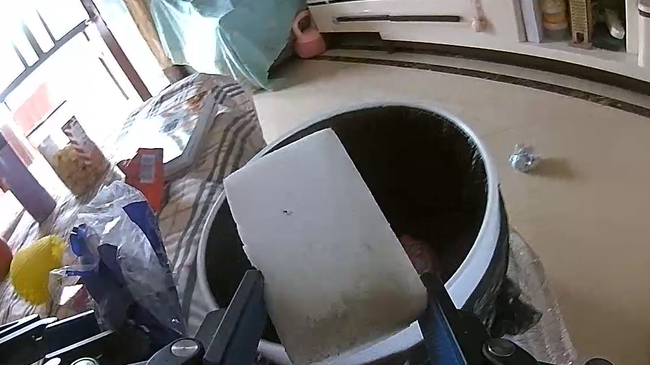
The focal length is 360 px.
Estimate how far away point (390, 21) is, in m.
1.426
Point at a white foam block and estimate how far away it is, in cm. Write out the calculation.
Location: (326, 247)
Edge pixels: (264, 280), (388, 222)
Span in pixels = √((388 − 264)² + (280 − 222)²) = 137 px
Real span ≈ 4.3 cm
Distance = focal length × real span ÷ span in pixels = 360 × 4.3 ÷ 137 = 11.3 cm
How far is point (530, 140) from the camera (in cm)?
87.8
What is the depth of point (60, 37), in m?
2.686
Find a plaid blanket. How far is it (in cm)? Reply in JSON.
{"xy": [209, 171], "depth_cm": 36.8}
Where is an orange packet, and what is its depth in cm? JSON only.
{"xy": [148, 171], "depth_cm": 33.6}
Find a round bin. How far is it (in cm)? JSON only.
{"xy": [492, 218], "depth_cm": 16.6}
